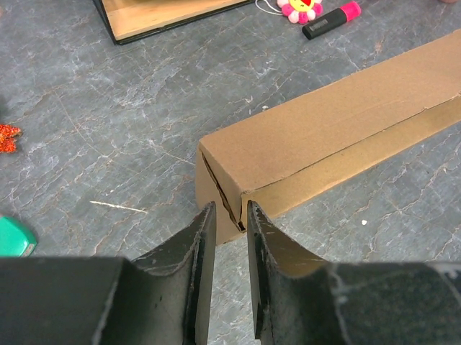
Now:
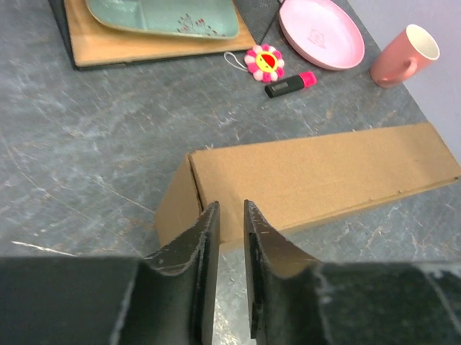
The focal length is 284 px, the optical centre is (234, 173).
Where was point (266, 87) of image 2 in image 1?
[304, 28]
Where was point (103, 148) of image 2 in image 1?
[150, 114]
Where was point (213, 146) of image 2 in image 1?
[252, 100]
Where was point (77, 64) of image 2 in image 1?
[117, 38]
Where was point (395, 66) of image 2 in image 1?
out of view
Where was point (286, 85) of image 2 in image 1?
[325, 22]
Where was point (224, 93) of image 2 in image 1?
[259, 43]
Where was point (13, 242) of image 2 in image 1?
[91, 202]
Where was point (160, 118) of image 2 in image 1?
[199, 78]
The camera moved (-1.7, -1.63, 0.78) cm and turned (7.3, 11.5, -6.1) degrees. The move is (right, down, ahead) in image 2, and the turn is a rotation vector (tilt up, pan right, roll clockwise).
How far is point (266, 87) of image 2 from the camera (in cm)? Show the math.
Same point in image 1: (304, 28)
Lens distortion: small
With the camera's turn undone = (304, 28) rotated by (-7.3, -11.5, 6.1) degrees = (255, 79)
Shift in x = 255 - 266 = -11 px
Pixels from centre = 255 - 234 = 21 px
Depth = (focal length * move right - pixels from centre * move ahead) / shift = (284 * (-1.7) - 21 * 0.78) / (-11) = (-482.8 - 16.38) / (-11) = -499.18 / (-11) = 45.4 cm
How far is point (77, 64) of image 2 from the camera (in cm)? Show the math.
Same point in image 1: (117, 38)
Lens distortion: small
With the camera's turn undone = (117, 38) rotated by (-7.3, -11.5, 6.1) degrees = (67, 54)
Shift in x = 67 - 77 = -10 px
Pixels from centre = 67 - 234 = -167 px
Depth = (focal length * move right - pixels from centre * move ahead) / shift = (284 * (-1.7) - (-167) * 0.78) / (-10) = (-482.8 - (-130.26)) / (-10) = -352.54 / (-10) = 35.3 cm
